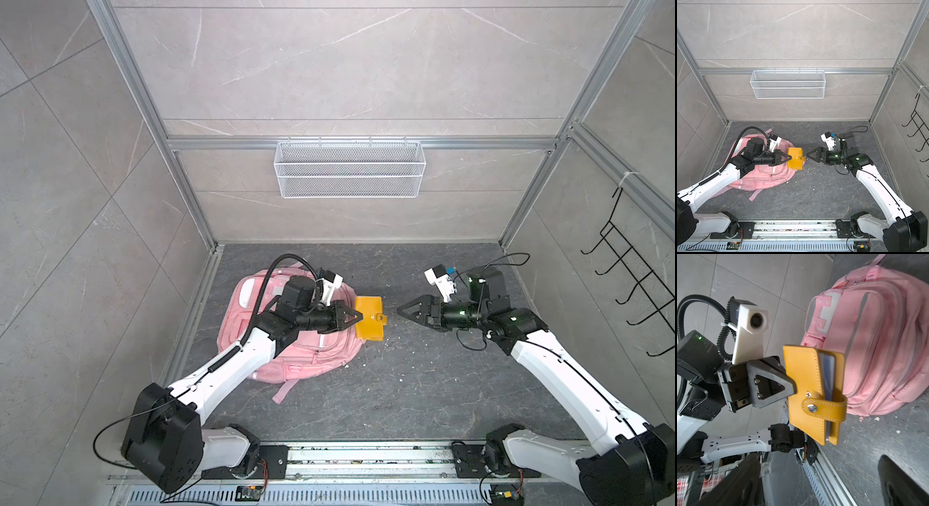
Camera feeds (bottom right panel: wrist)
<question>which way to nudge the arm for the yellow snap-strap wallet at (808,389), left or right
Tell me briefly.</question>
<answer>Should be left.</answer>
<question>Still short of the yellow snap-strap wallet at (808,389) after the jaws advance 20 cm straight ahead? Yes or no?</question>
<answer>no</answer>
